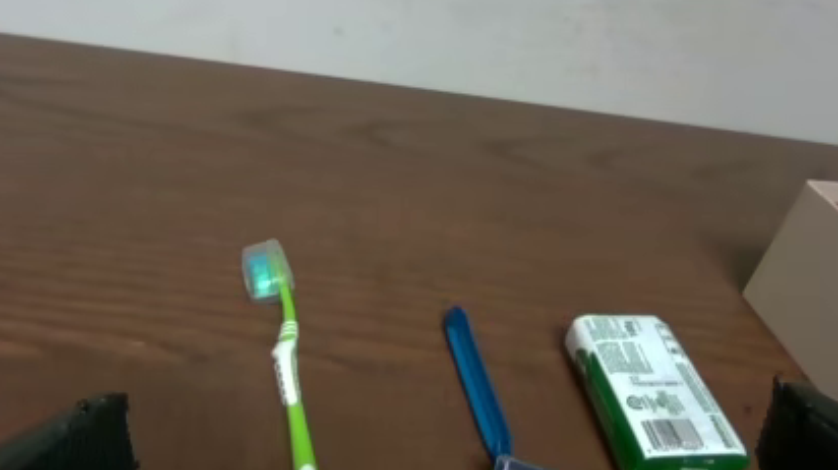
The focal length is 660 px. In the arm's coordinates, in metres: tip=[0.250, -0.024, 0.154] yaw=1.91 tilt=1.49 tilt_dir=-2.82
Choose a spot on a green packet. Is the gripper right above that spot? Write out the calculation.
Green packet: at (653, 401)
Where the gripper would land: below the image
Error right in the image ≈ 0.134 m
Error up in the image ≈ 0.146 m
Image right, in the arm's axes = (cos(yaw), sin(yaw)) = (cos(1.91), sin(1.91)) = (-0.333, 0.943)
Image up, in the arm's axes = (-sin(yaw), cos(yaw)) = (-0.943, -0.333)
Move = error right · image right + error up · image up = 0.134 · (-0.333, 0.943) + 0.146 · (-0.943, -0.333) = (-0.182, 0.078) m
Target = tip + move = (0.250, -0.024) + (-0.182, 0.078) = (0.068, 0.054) m
Length of the move = √((-0.182)² + 0.078²) = 0.198 m
Lined up (within 0.02 m)? 0.198 ≥ 0.02, so no
